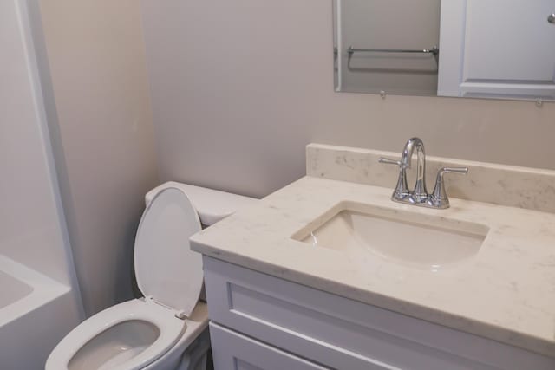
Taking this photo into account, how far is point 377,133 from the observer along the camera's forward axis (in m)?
1.46

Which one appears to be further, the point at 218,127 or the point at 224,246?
the point at 218,127

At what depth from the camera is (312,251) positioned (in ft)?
3.60

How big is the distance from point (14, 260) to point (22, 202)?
0.30 meters

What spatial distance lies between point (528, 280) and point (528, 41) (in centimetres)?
58

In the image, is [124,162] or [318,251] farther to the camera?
[124,162]

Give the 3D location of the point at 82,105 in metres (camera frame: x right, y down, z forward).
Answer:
(-0.65, -0.27, 1.69)

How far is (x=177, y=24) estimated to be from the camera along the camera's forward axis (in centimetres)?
174

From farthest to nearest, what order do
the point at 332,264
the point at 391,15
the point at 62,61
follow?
the point at 62,61 > the point at 391,15 > the point at 332,264

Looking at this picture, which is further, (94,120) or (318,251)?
(94,120)

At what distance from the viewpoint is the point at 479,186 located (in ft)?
4.31

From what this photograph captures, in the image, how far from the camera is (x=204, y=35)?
169cm

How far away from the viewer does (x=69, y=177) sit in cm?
169

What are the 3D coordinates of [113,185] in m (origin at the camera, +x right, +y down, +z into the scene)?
(-0.60, 0.00, 1.84)

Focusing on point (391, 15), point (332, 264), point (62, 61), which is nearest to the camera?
point (332, 264)

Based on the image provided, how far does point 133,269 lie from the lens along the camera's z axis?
6.55 ft

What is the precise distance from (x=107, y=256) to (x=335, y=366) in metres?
1.10

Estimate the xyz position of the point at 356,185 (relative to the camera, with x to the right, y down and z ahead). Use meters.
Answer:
(0.23, 0.00, 1.50)

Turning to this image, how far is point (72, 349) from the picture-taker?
1.54 meters

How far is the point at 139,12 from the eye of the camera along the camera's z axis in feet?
5.97

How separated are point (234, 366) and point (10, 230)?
1213 millimetres

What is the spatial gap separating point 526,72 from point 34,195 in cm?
160

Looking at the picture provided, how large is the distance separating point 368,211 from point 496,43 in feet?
1.71
